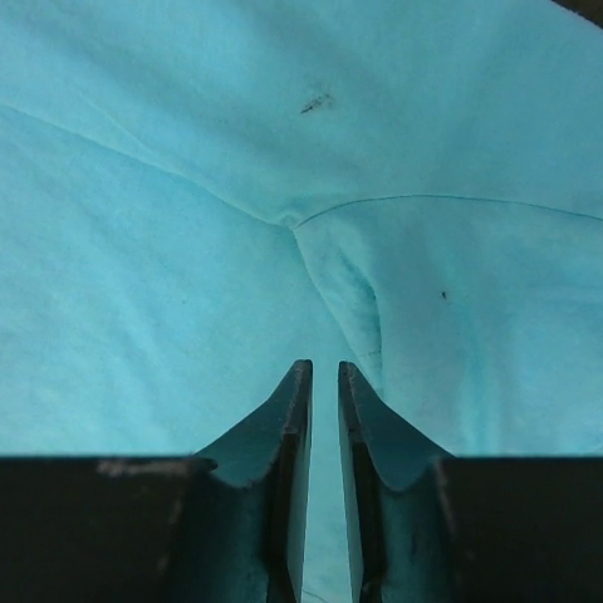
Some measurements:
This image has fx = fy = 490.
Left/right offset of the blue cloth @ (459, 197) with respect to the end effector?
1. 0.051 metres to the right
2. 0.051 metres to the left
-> 1
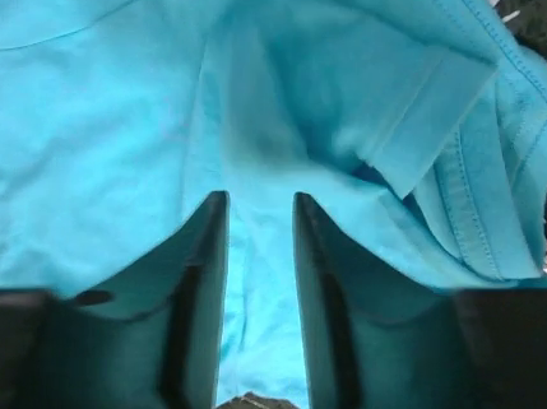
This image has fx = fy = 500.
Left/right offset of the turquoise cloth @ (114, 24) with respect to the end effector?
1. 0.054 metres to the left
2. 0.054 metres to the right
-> 1
